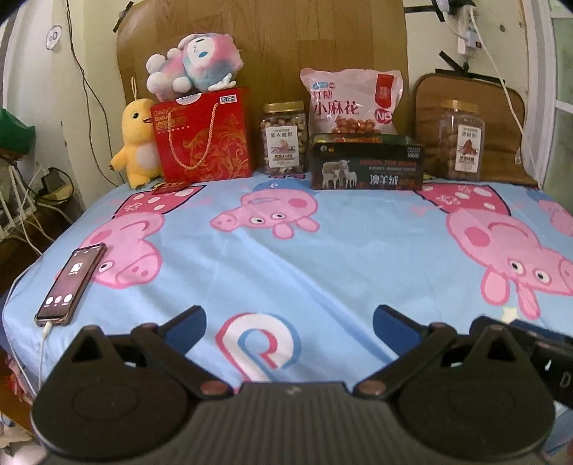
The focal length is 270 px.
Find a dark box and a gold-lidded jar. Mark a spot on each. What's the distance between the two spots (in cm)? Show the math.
Dark box: pixel (349, 160), depth ≈ 41.4 cm
Gold-lidded jar: pixel (283, 121), depth ≈ 48.7 cm
Offset in the image plane ≈ 15.4 cm
Depth offset = 48.7 - 41.4 = 7.3 cm
Straight-line distance = sqrt(offset in the image plane^2 + depth offset^2) = sqrt(15.4^2 + 7.3^2) = 17.0 cm
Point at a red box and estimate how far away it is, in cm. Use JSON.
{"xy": [183, 121], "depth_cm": 46.9}
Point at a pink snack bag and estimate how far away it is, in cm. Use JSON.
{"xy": [349, 101], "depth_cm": 49.3}
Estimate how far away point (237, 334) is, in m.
0.214
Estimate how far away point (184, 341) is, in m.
0.104
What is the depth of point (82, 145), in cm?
55.5
